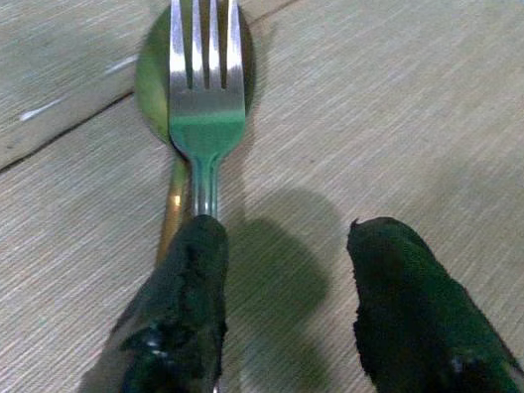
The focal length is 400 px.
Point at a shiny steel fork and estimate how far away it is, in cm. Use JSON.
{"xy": [206, 112], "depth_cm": 12.6}
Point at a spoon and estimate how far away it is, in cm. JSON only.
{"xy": [152, 69], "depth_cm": 13.2}
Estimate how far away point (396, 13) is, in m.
0.167
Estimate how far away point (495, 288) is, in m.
0.118
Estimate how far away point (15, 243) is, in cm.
11.2
